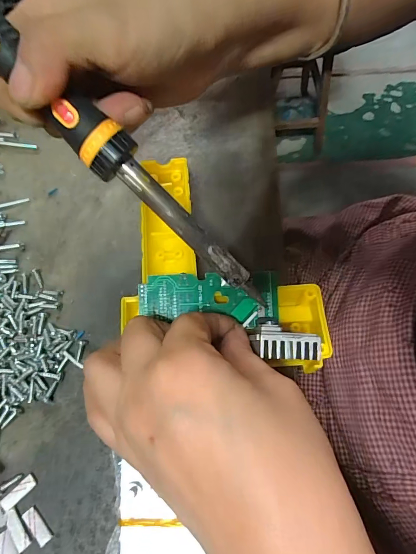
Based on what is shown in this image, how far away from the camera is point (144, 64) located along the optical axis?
0.164 meters

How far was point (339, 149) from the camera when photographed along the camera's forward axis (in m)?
1.416

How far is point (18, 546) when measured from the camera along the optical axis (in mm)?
168

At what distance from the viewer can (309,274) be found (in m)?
0.417

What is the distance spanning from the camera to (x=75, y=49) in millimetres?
148

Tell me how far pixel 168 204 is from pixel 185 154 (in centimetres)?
13.5

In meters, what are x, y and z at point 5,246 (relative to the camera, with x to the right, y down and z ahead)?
(-0.145, -0.021, 0.251)

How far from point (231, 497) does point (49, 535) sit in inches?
5.02

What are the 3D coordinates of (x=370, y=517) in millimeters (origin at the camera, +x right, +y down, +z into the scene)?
(145, 217, 310)

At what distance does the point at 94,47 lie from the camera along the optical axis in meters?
0.151

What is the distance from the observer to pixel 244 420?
0.118 m

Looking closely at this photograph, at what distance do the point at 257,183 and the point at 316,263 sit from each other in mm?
171

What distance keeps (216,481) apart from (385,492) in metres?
0.254

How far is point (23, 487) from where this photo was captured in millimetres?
182

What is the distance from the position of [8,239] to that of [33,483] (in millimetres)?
165

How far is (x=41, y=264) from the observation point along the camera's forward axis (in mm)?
250

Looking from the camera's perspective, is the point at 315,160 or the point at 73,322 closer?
the point at 73,322

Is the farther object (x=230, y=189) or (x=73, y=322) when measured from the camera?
(x=230, y=189)

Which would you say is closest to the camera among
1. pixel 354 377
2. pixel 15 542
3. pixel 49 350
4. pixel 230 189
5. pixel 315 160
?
pixel 15 542

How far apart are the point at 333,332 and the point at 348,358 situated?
0.034 m

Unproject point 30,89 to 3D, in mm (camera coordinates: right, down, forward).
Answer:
(-73, -76, 149)

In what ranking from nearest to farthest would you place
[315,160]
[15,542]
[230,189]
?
[15,542] < [230,189] < [315,160]

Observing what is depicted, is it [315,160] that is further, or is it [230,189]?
[315,160]
